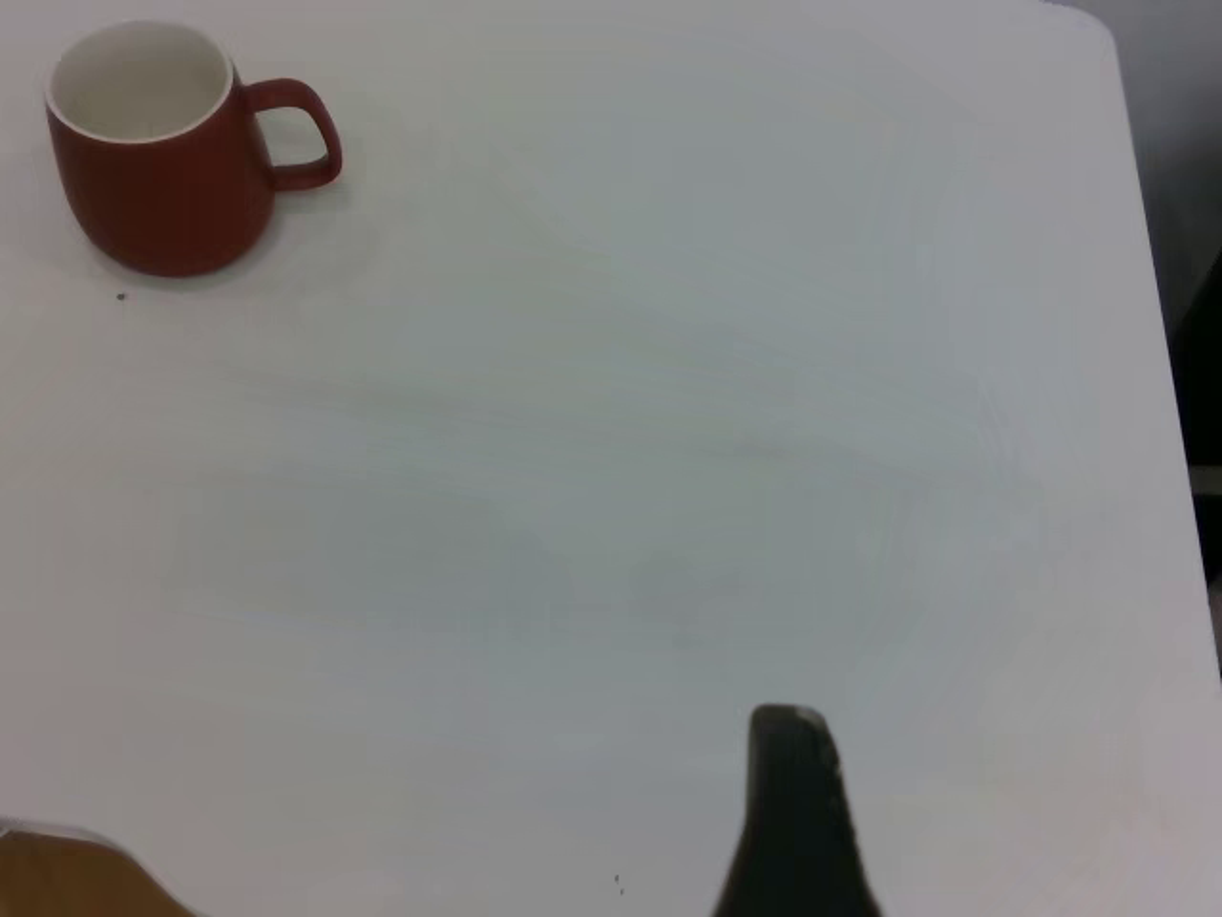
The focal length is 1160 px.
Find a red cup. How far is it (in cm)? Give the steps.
Pixel: (172, 180)
Endpoints: (77, 217), (240, 81)
Apparent size = √((240 − 77)² + (217 − 81)²) = 212 px
True size ≈ 9.9 cm
Depth = focal length × true size / apparent size = 1160 × 9.9 / 212 = 54.2 cm
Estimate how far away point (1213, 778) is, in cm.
47.9
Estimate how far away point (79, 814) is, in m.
0.441
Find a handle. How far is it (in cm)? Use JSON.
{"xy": [273, 94], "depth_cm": 55.4}
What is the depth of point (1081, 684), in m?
0.496
